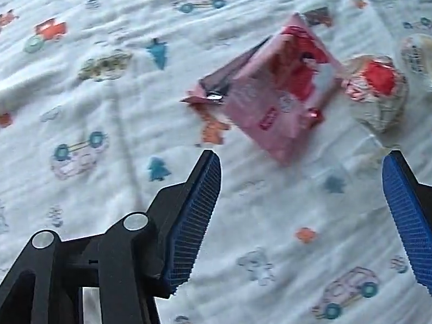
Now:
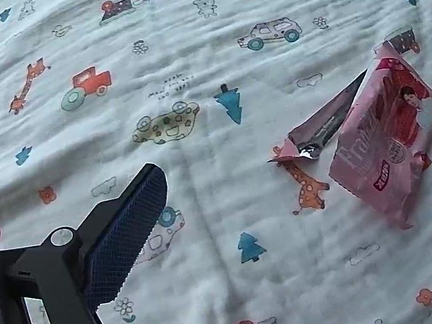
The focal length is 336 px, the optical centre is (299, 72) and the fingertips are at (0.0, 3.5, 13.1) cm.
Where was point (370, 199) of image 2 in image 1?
[258, 138]
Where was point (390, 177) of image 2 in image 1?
[276, 122]
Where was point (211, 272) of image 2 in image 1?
[124, 187]
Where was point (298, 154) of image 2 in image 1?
[206, 97]
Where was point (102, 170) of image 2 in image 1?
[51, 101]
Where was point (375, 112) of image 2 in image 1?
[270, 68]
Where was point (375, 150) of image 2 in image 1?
[264, 97]
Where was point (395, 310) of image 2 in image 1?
[276, 241]
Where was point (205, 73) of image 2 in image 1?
[141, 28]
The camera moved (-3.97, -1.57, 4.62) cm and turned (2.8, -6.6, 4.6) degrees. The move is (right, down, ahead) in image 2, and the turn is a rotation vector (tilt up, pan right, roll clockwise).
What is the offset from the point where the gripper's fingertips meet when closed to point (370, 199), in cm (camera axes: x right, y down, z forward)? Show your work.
Match in image 1: (258, 138)
Lens distortion: too large to triangulate
Depth ≈ 17.2 cm
Right of the camera ≈ 3.9 cm
Down from the camera ≈ 7.0 cm
From the fingertips = (right, down, depth) − fingertips = (3.9, 7.0, 17.2) − (0.0, 3.5, 13.1) = (3.9, 3.5, 4.1) cm
Between the fingers? no
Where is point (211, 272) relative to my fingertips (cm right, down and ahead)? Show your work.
Match in image 1: (124, 187)
Lens distortion: too large to triangulate
Depth ≈ 16.2 cm
Right of the camera ≈ -5.0 cm
Down from the camera ≈ 11.4 cm
From the fingertips = (right, down, depth) − fingertips = (-5.0, 11.4, 16.2) − (0.0, 3.5, 13.1) = (-5.0, 7.9, 3.1) cm
Between the fingers? no
